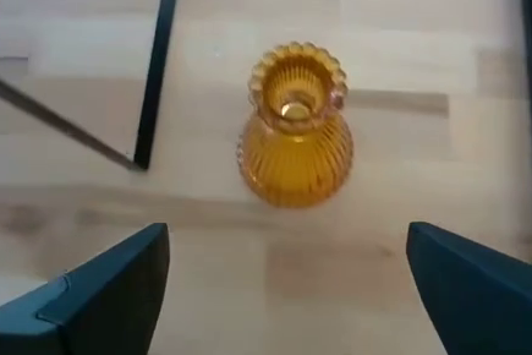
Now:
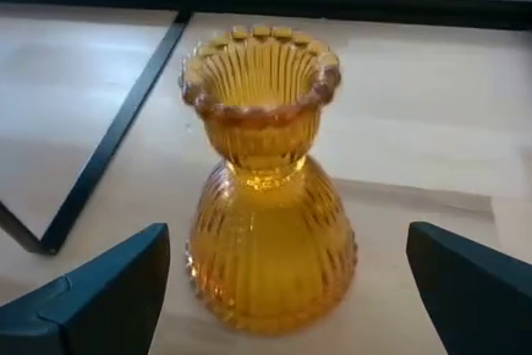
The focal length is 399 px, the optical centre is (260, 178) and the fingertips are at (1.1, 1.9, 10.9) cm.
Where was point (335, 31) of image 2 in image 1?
out of view
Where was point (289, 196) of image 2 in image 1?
[315, 138]
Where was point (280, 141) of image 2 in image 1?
[310, 127]
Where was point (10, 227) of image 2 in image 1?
[108, 154]
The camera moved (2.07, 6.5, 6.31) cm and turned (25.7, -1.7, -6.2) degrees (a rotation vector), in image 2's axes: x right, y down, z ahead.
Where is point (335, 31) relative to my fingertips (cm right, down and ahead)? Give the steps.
Match in image 1: out of view, so can't triangulate
Estimated depth: about 27.2 cm
Right of the camera = (x - centre x) * depth / focal length = (335 - 260) * 27.2 / 399 = 5.1 cm
Down from the camera = (y - centre y) * depth / focal length = (31 - 178) * 27.2 / 399 = -10.0 cm
From the fingertips = (right, down, depth) - fingertips = (5.1, -10.0, 27.2) - (1.1, 1.9, 10.9) = (4.0, -11.9, 16.3) cm
Between the fingers? no
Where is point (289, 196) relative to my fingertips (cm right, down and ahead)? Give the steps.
Match in image 1: (315, 138)
Lens distortion: small
Corrected for the turn = (315, 138) rotated by (-25.7, 1.7, 6.2) degrees = (325, 331)
Disparity in y = 331 - 196 = 135 px
Pixels from centre = 331 - 178 = 153 px
Depth = (focal length * move down - pixels from centre * move ahead) / disparity = (399 * 6.5 - 153 * 6.31) / 135 = (2593.5 - 965.43) / 135 = 1628.07 / 135 = 12.1 cm
Right of the camera = (x - centre x) * depth / focal length = (289 - 260) * 12.1 / 399 = 0.9 cm
Down from the camera = (y - centre y) * depth / focal length = (196 - 178) * 12.1 / 399 = 0.5 cm
From the fingertips = (right, down, depth) - fingertips = (0.9, 0.5, 12.1) - (1.1, 1.9, 10.9) = (-0.2, -1.4, 1.2) cm
Between the fingers? maybe
